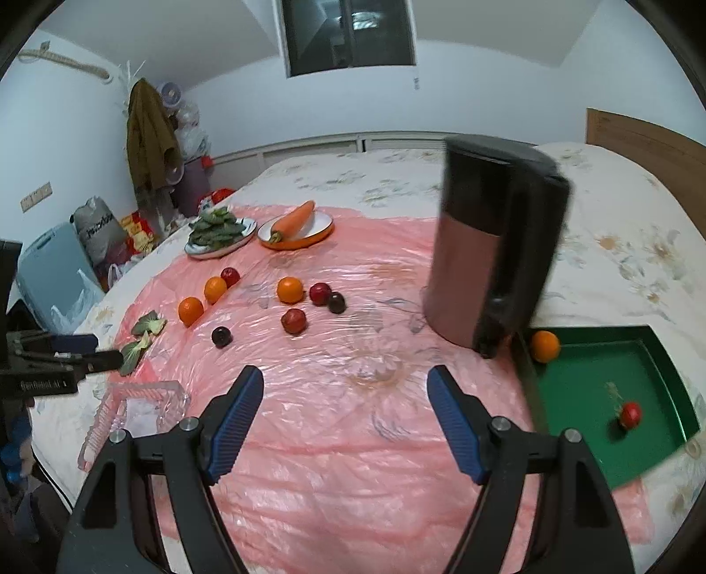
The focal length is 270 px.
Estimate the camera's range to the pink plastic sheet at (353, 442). 21.6 cm, roughly.
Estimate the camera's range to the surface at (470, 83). 129.4 cm, roughly.
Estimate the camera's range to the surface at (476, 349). 30.1 cm, roughly.
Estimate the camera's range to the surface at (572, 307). 31.4 cm, roughly.
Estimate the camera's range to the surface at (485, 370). 26.8 cm, roughly.
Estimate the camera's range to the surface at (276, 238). 51.6 cm, roughly.
